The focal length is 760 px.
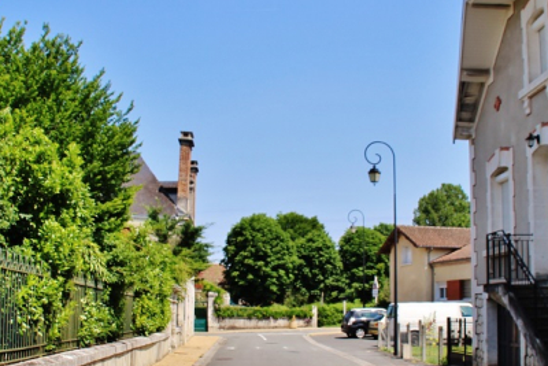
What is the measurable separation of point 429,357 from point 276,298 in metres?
44.6

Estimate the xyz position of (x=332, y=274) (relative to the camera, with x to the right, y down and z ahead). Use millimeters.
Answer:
(5586, 8819, 72664)

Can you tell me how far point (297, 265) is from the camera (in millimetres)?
69912

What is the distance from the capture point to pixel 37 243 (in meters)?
11.5

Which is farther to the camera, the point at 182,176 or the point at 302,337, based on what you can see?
the point at 182,176

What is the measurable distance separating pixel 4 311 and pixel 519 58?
12.4 m

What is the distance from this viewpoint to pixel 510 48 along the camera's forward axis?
1725 cm

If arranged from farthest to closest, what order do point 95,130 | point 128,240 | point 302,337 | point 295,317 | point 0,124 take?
point 295,317 → point 302,337 → point 95,130 → point 128,240 → point 0,124

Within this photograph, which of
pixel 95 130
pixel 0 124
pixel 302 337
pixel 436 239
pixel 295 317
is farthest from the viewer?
pixel 295 317

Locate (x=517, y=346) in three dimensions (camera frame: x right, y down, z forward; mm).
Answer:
(5246, 3517, 16194)

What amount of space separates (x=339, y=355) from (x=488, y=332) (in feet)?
30.0

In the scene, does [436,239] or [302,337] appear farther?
[436,239]

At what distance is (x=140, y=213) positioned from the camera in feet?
157

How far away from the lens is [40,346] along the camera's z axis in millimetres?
9987

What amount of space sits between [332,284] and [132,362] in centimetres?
5735

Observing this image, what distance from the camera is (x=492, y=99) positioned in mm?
18262

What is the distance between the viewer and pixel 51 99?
22.7 m

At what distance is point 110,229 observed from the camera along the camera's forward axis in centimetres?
2150

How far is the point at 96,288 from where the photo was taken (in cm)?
1381

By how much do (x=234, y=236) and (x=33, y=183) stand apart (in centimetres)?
5691

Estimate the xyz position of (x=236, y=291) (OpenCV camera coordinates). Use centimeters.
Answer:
(-343, 987, 6908)

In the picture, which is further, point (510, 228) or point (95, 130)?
point (95, 130)

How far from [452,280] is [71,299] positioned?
3631cm
